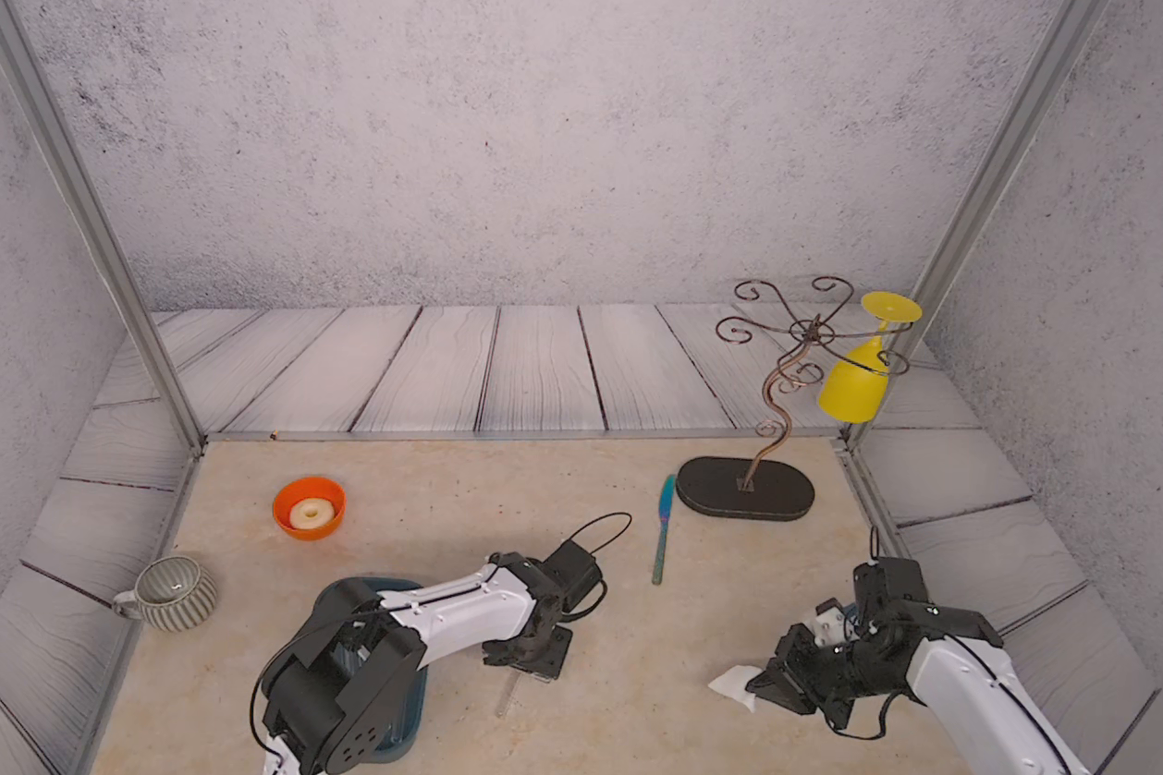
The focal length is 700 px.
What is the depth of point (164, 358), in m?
1.129
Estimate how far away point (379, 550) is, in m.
1.084
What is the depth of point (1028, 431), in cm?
88.1
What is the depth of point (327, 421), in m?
1.260
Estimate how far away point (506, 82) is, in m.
0.849
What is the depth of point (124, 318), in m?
1.048
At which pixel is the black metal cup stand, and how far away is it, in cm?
(864, 345), 95.1 cm
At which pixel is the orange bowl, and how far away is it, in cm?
(308, 509), 108.3 cm
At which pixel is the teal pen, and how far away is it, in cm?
(667, 499), 114.2 cm
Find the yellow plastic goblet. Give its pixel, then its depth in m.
(854, 387), 0.990 m
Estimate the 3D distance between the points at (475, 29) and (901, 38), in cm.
49.3
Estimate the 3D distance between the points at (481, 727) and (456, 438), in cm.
53.2
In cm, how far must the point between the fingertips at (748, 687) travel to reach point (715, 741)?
10.4
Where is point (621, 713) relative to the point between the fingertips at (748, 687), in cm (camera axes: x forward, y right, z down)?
8.0, -13.4, 5.7
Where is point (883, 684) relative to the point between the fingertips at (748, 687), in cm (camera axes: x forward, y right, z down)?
-15.3, 7.3, -4.8
